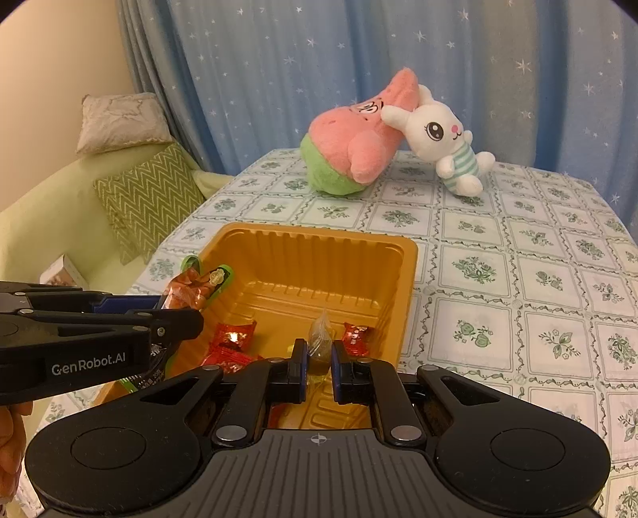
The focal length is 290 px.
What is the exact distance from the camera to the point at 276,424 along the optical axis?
222mm

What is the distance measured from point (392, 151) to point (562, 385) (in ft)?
1.251

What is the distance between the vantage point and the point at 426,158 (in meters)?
0.404

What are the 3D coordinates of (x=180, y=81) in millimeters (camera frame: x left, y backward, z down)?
(596, -990, -840)

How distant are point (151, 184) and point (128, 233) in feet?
0.722

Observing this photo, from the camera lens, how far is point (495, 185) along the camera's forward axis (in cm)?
45.0

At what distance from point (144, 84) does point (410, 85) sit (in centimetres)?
141.2

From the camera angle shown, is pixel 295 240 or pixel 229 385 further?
pixel 295 240

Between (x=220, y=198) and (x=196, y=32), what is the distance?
2.982 ft

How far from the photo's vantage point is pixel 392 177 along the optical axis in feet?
1.674

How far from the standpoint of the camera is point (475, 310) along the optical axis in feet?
0.896

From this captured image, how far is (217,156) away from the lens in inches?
49.24

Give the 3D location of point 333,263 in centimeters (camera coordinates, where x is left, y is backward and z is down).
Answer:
(-1.5, -30.4, -1.2)

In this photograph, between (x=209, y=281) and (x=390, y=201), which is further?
(x=390, y=201)

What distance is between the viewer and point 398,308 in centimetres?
21.7

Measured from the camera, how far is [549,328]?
0.779 ft

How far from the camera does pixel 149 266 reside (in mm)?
403

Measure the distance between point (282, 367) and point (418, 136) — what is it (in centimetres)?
40.0

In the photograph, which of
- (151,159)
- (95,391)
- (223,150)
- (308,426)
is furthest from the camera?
(223,150)

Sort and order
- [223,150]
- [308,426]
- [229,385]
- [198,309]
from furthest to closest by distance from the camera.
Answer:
[223,150], [308,426], [198,309], [229,385]

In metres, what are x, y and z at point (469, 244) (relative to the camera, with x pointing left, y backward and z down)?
(-0.193, -0.345, -0.040)

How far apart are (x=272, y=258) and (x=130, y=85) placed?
1.560 meters

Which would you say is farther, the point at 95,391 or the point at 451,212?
the point at 451,212
